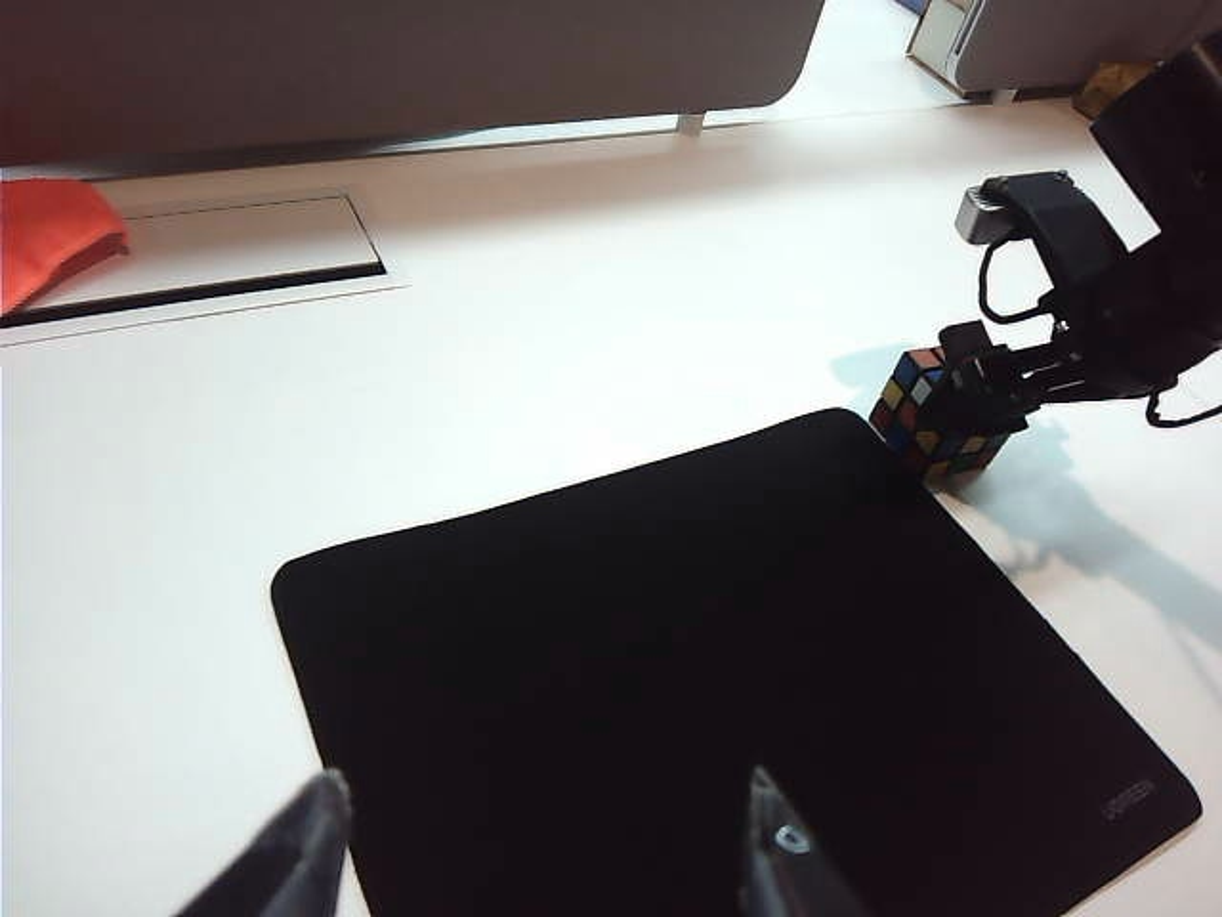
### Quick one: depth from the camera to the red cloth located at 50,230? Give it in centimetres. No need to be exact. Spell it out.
Fifty-one centimetres.

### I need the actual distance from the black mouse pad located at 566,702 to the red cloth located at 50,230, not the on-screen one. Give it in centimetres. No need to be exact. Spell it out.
Forty-one centimetres.

